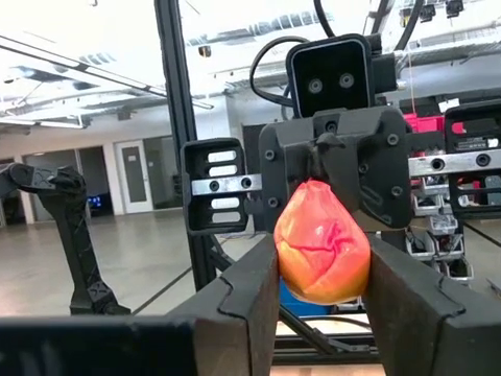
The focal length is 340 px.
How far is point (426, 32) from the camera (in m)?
4.602
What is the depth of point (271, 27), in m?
4.529
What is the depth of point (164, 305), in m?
3.253
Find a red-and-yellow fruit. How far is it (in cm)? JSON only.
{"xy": [321, 242], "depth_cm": 9.0}
